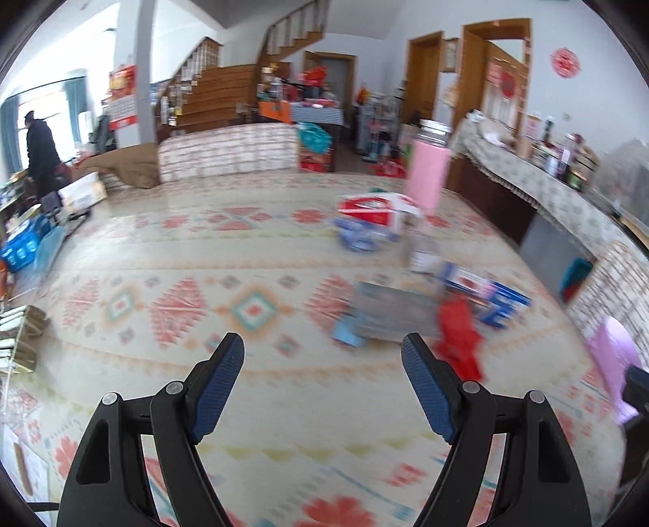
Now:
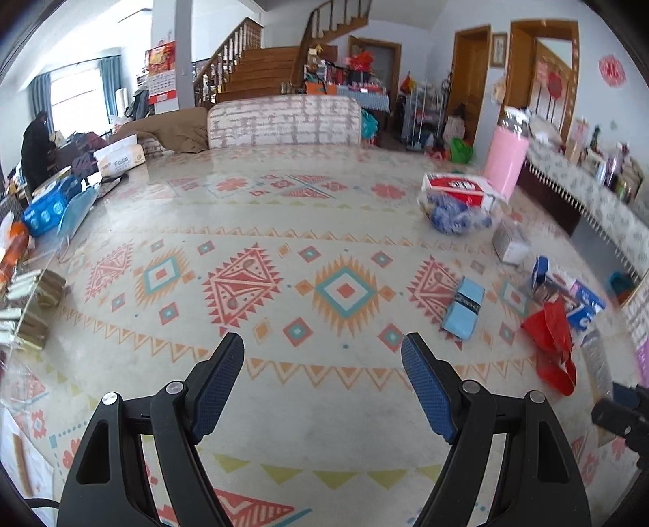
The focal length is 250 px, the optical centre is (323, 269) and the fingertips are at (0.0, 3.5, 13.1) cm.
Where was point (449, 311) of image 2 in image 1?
[341, 321]
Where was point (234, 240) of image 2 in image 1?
[174, 273]
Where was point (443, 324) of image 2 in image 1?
[333, 333]
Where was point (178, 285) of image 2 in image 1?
[132, 314]
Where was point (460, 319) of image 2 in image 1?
[351, 328]
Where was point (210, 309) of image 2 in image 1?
[155, 331]
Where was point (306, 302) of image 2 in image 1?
[223, 321]
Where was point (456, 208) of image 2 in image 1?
[362, 228]
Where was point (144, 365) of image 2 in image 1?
[111, 375]
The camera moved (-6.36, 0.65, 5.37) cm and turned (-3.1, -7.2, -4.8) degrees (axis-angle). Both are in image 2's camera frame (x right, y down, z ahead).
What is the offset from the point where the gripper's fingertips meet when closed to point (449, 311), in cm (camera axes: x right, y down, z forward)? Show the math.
In image 1: (341, 321)
Lens distortion: too large to triangulate
Depth ≈ 18.2 cm
Right of the camera ≈ 10.2 cm
Down from the camera ≈ 3.3 cm
Offset = (right, down, depth) - fingertips = (10.2, 3.3, 18.2) - (0.0, 3.5, 13.1) = (10.2, -0.2, 5.1) cm
Between the fingers? no
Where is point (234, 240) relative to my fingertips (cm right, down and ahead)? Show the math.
In image 1: (174, 273)
Lens distortion: too large to triangulate
Depth ≈ 26.2 cm
Right of the camera ≈ -9.8 cm
Down from the camera ≈ -3.3 cm
Offset = (right, down, depth) - fingertips = (-9.8, -3.3, 26.2) - (0.0, 3.5, 13.1) = (-9.8, -6.8, 13.1) cm
Between the fingers? no
